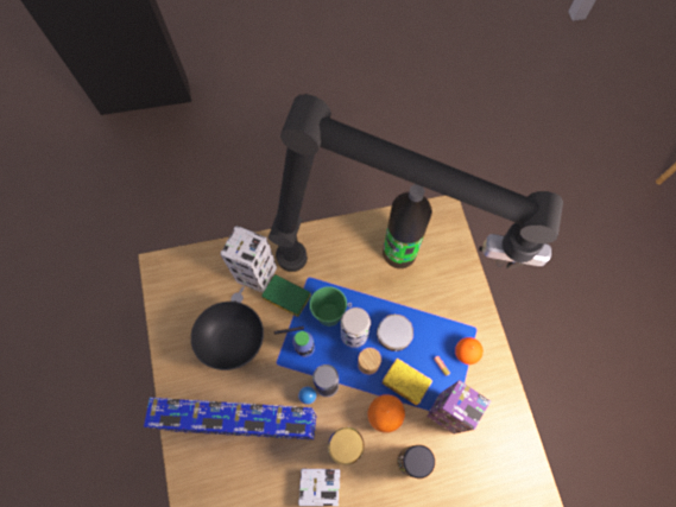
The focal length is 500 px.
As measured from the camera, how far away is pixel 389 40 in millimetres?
2481

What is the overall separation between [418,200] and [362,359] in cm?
37.4

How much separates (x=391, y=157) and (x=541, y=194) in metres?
0.24

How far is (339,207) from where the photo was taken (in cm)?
213.1

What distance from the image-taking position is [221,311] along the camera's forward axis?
118.0 cm

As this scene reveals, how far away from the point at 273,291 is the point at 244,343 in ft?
0.46

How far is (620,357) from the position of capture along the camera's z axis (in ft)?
6.12

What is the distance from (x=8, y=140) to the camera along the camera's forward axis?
2252 millimetres

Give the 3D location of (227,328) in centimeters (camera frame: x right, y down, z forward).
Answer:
(-25.6, 17.8, 118.9)

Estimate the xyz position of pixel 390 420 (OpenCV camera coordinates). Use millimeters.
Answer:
(112, 359, 1034)

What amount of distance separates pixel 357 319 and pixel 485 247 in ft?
1.08

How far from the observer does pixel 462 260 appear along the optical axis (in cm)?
125.7

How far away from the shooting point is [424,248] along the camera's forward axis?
1270 millimetres

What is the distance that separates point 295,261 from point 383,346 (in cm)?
29.4

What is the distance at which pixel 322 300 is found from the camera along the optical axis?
1.19 metres

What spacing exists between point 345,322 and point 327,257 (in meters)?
0.25

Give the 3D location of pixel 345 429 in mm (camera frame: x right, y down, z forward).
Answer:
(15, 360, 995)

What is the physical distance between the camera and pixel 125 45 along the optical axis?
2005 millimetres
